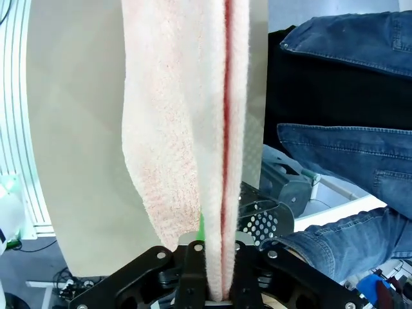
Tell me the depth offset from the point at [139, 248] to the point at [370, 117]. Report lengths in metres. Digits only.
-0.288
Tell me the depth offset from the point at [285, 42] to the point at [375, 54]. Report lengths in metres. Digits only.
-0.181
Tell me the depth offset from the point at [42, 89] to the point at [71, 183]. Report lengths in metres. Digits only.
0.086
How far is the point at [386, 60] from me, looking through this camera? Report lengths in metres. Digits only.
0.278
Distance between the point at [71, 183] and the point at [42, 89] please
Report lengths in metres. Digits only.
0.237
